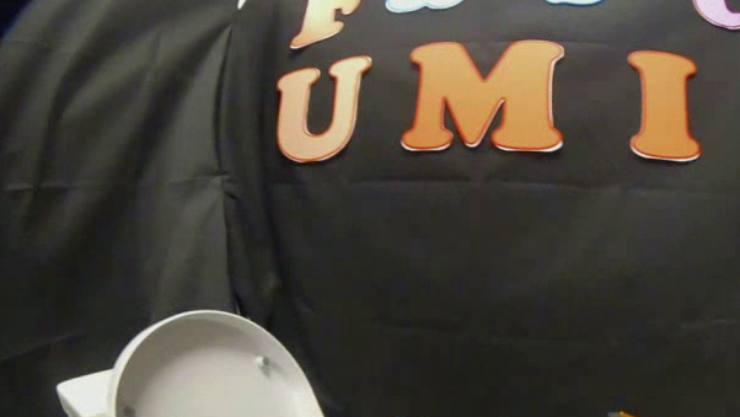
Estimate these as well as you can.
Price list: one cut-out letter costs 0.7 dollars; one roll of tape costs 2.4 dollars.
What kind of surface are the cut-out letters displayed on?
Black fabric backdrop
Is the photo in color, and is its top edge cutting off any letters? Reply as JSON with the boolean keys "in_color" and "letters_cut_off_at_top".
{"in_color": true, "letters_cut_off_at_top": true}
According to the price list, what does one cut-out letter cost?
0.7 dollars
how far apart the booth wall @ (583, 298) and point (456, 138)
0.563 m
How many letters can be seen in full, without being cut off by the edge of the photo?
Three letters can be seen in full.
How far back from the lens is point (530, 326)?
0.893 m
